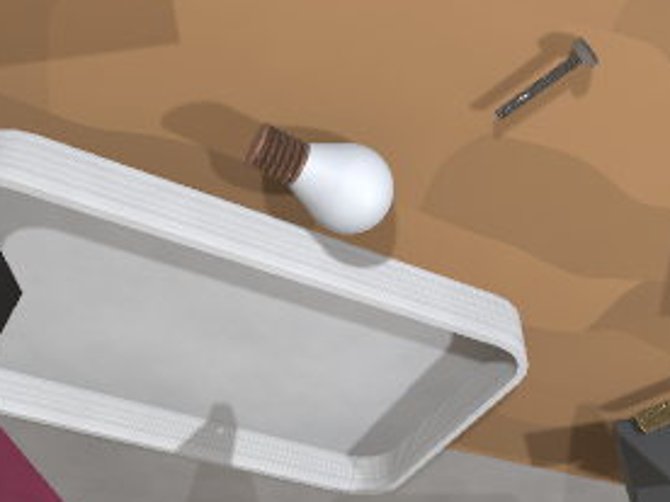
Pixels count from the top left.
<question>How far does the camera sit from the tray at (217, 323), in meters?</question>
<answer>0.227 m</answer>
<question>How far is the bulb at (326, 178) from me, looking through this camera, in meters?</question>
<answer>0.158 m</answer>
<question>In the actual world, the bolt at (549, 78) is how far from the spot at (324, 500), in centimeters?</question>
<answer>24.7 cm</answer>
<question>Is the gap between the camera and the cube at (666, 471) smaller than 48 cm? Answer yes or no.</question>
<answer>yes</answer>
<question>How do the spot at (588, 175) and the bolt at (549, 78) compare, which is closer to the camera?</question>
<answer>the bolt at (549, 78)</answer>
